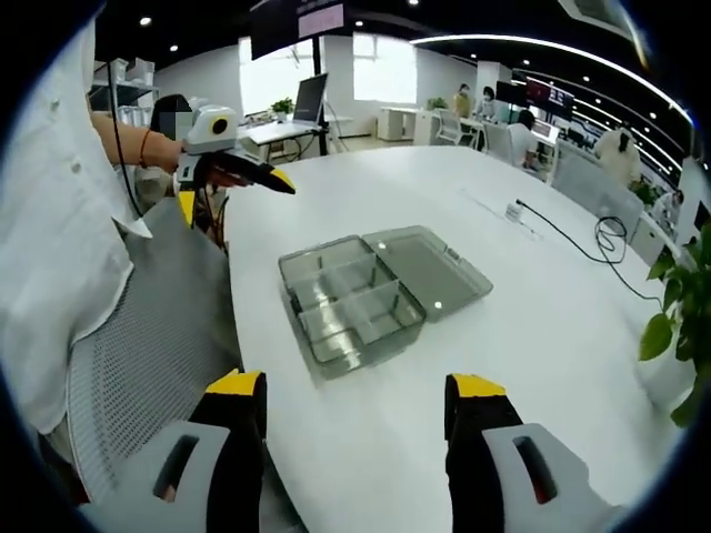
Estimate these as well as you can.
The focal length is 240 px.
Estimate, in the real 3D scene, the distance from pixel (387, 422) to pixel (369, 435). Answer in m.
0.021 meters
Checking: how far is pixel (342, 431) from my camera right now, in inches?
7.1 inches
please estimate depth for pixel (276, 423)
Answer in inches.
7.2 inches
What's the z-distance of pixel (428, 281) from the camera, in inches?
11.3 inches
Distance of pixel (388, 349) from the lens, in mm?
229 millimeters
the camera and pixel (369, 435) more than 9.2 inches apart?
nope
